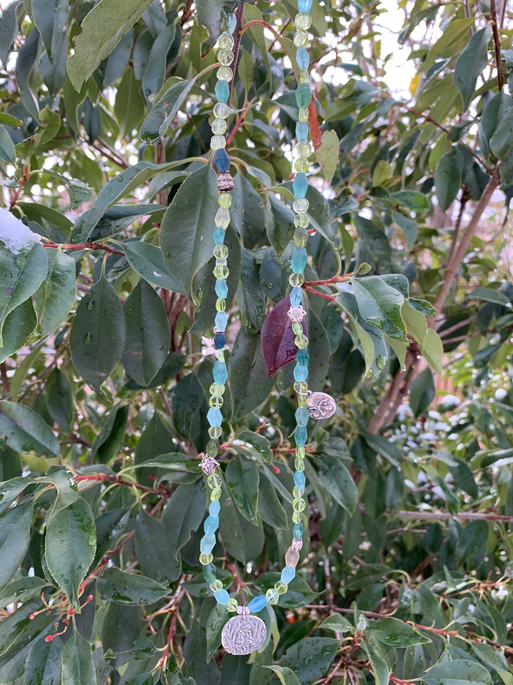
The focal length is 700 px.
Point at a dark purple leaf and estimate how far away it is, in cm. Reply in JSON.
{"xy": [279, 337], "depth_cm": 37.2}
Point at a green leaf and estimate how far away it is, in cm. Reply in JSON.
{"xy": [191, 226], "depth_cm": 35.5}
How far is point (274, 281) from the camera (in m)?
0.410
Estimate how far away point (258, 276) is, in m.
0.415
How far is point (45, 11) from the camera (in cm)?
41.6
